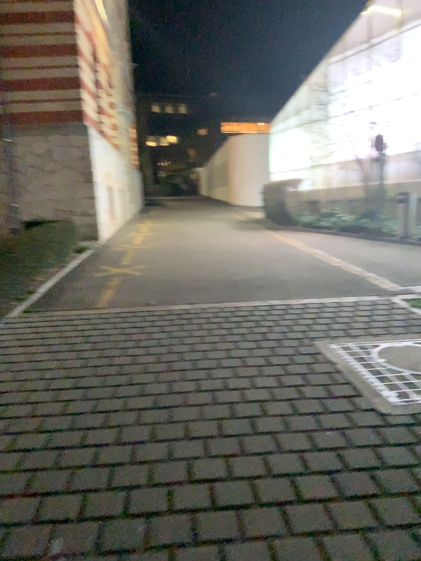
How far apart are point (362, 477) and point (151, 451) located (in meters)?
1.09

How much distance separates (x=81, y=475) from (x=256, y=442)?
0.95m

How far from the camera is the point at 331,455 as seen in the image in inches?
97.0

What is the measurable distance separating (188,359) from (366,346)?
1537mm

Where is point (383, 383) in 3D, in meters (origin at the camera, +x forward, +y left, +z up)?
(3.30, -1.23, -0.77)

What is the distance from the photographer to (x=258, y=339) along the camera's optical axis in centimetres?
430

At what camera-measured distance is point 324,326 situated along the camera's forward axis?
15.2ft

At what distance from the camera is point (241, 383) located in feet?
11.1

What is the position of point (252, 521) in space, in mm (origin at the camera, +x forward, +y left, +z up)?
(1995, -182, -1056)

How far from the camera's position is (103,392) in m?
3.29

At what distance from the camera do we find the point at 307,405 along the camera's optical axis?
3.03 meters

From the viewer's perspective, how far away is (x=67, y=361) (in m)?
3.86

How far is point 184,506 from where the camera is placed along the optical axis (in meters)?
2.10

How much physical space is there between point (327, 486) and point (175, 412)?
43.4 inches

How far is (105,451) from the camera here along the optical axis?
8.37 feet

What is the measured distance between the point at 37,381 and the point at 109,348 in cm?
79

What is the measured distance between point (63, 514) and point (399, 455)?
5.54 ft

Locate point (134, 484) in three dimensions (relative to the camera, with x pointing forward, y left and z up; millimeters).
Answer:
(2258, 366, -1015)
